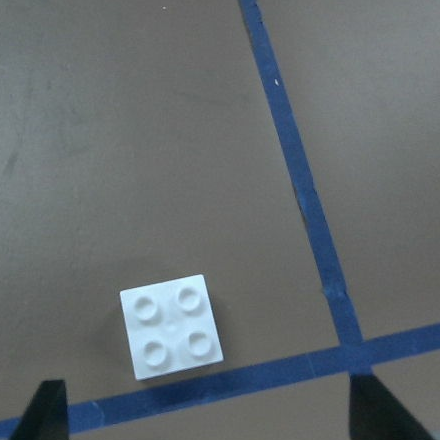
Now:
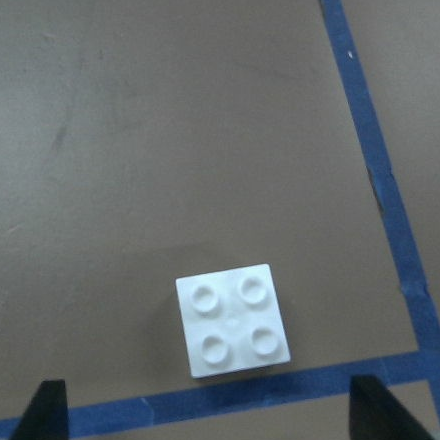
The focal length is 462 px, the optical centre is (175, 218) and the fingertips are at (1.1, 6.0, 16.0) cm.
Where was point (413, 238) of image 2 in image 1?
[333, 246]
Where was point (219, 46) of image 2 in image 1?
[158, 76]
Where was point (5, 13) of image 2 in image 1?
out of view
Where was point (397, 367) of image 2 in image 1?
[321, 361]
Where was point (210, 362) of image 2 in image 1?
[152, 365]
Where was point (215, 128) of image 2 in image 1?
[156, 151]
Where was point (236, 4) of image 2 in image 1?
[173, 37]
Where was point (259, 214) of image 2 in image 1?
[196, 229]
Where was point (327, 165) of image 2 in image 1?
[257, 182]
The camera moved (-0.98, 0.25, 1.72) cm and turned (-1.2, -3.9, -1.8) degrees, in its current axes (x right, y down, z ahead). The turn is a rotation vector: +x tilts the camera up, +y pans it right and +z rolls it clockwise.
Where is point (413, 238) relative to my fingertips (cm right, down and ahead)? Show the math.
Same point in image 1: (333, 246)
Lens distortion: small
With the camera's turn undone = (333, 246) rotated by (1.2, 3.9, 1.8) degrees = (368, 242)
Parallax in x = 368 - 413 = -45 px
Pixels from centre = 368 - 175 = 193 px
Depth = (focal length × move right - pixels from centre × move ahead) / parallax = (462 × (-0.98) - 193 × 1.72) / (-45) = (-452.76 - 331.96) / (-45) = -784.72 / (-45) = 17.4 cm
Right of the camera = (x - centre x) × depth / focal length = (413 - 175) × 17.4 / 462 = 9.0 cm
Down from the camera = (y - centre y) × depth / focal length = (238 - 218) × 17.4 / 462 = 0.8 cm
From the fingertips = (right, down, depth) - fingertips = (9.0, 0.8, 17.4) - (1.1, 6.0, 16.0) = (7.9, -5.2, 1.4) cm
Between the fingers? no
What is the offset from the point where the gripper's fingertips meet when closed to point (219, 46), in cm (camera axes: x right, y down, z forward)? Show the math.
Same point in image 1: (158, 76)
Lens distortion: small
With the camera's turn undone = (158, 76) rotated by (1.2, 3.9, 1.8) degrees = (194, 65)
Parallax in x = 194 - 219 = -25 px
Pixels from centre = 194 - 175 = 19 px
Depth = (focal length × move right - pixels from centre × move ahead) / parallax = (462 × (-0.98) - 19 × 1.72) / (-25) = (-452.76 - 32.68) / (-25) = -485.44 / (-25) = 19.4 cm
Right of the camera = (x - centre x) × depth / focal length = (219 - 175) × 19.4 / 462 = 1.8 cm
Down from the camera = (y - centre y) × depth / focal length = (46 - 218) × 19.4 / 462 = -7.2 cm
From the fingertips = (right, down, depth) - fingertips = (1.8, -7.2, 19.4) - (1.1, 6.0, 16.0) = (0.7, -13.2, 3.4) cm
Between the fingers? no
